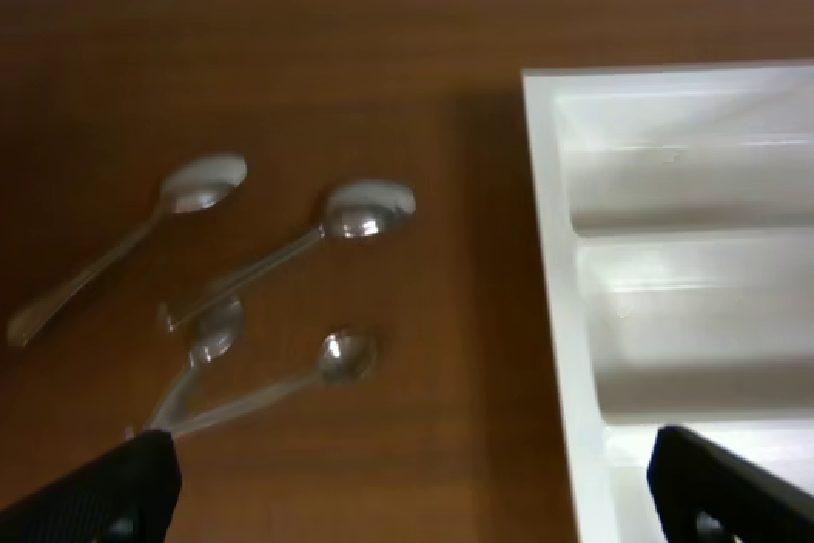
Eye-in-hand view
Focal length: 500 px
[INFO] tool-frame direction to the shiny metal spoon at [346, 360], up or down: down
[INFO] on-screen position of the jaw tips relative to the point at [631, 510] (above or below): above
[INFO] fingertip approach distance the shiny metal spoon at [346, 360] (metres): 0.183
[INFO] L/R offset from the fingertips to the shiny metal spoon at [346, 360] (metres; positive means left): 0.044
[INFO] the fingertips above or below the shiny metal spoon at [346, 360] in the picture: below
